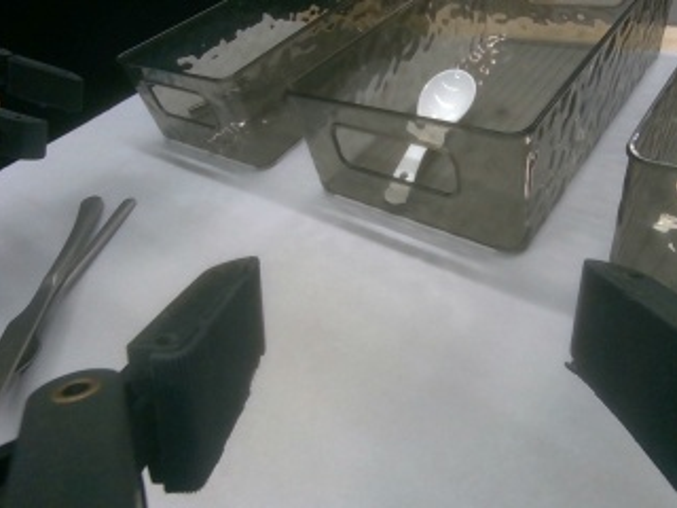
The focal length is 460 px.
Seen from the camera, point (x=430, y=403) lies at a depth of 20.0 cm.
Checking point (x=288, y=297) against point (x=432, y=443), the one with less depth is point (x=432, y=443).
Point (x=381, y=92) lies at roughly 34.3 cm from the camera.
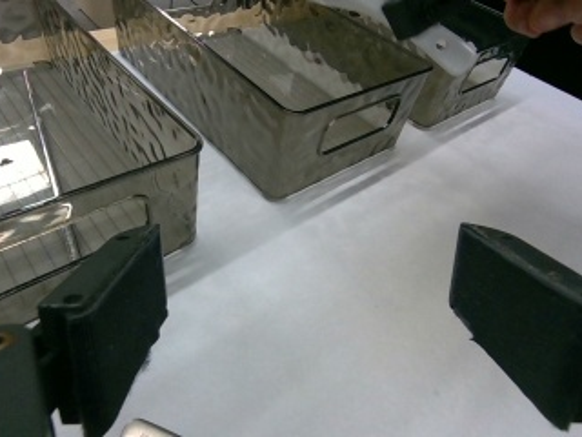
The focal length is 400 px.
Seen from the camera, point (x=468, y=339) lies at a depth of 23.9 cm.
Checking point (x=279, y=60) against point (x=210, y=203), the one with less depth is point (x=210, y=203).
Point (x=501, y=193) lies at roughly 34.5 cm from the camera.
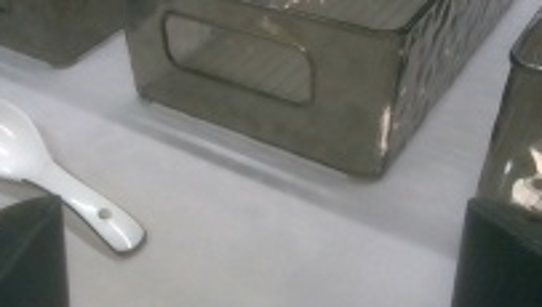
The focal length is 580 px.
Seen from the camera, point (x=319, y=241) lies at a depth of 24.9 cm.
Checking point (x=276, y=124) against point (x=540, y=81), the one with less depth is point (x=540, y=81).
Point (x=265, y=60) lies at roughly 26.8 cm from the camera.
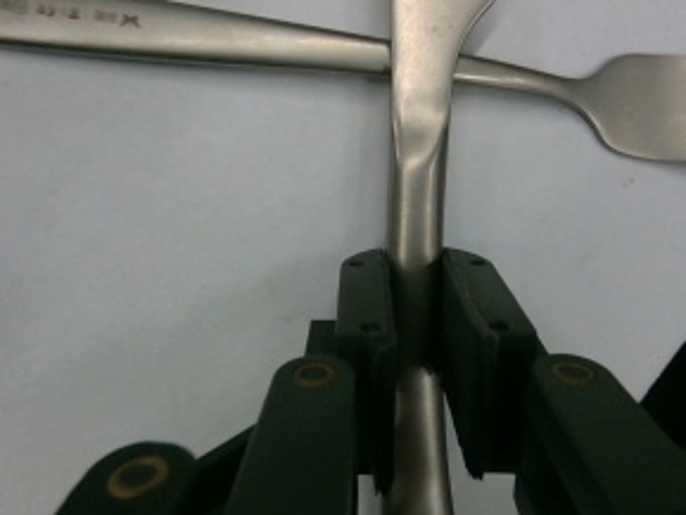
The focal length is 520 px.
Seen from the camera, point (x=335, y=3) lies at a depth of 10.8 cm.
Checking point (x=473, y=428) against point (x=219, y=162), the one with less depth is point (x=473, y=428).
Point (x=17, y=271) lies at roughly 10.6 cm from the camera.
